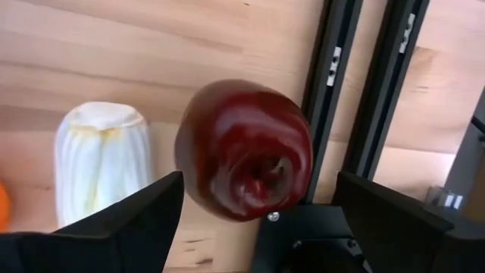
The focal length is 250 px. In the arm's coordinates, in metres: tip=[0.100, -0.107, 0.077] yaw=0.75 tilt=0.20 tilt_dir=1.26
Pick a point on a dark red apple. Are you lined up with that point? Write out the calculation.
Dark red apple: pixel (244, 149)
Spot straight below the gripper: (261, 172)
Offset right in the picture ≈ -0.008 m
Offset up in the picture ≈ 0.012 m
Picture right, in the arm's axes = (cos(yaw), sin(yaw)) = (cos(0.75), sin(0.75)) = (0.732, 0.682)
Picture up, in the arm's axes = (-sin(yaw), cos(yaw)) = (-0.682, 0.732)
Move = offset right · picture right + offset up · picture up = -0.008 · (0.732, 0.682) + 0.012 · (-0.682, 0.732) = (-0.014, 0.003) m
Goal = tip + move = (0.100, -0.107) + (-0.014, 0.003) = (0.086, -0.104) m
Distance to move = √((-0.014)² + 0.003²) = 0.014 m
Lined up (within 0.02 m)? 0.014 < 0.02, so yes
